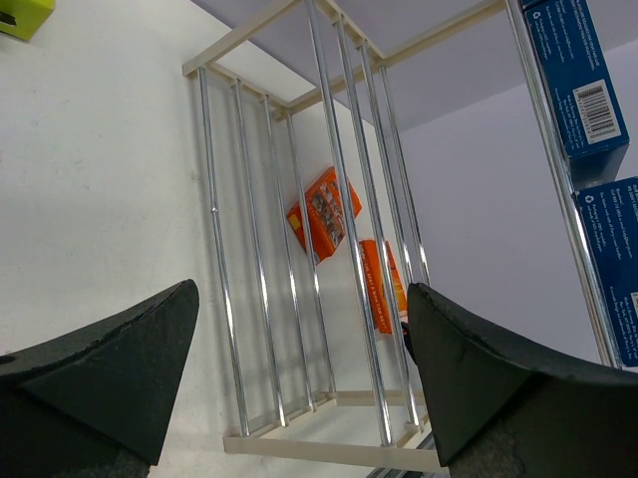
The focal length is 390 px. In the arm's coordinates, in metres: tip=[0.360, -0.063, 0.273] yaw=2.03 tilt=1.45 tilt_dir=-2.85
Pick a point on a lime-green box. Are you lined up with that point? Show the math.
Lime-green box: pixel (23, 17)
Spot straight below the gripper: (27, 357)
Gap right in the image ≈ -0.095 m
Gap up in the image ≈ 0.242 m
Image right, in the arm's axes = (cos(yaw), sin(yaw)) = (cos(2.03), sin(2.03)) = (-0.443, 0.896)
Image up, in the arm's axes = (-sin(yaw), cos(yaw)) = (-0.896, -0.443)
Move = gap right × image right + gap up × image up = -0.095 × (-0.443, 0.896) + 0.242 × (-0.896, -0.443) = (-0.175, -0.192) m
Goal = tip + move = (0.360, -0.063) + (-0.175, -0.192) = (0.185, -0.255) m
Length of the move = √((-0.175)² + (-0.192)²) = 0.260 m
Lined up (within 0.02 m)? 0.260 ≥ 0.02, so no
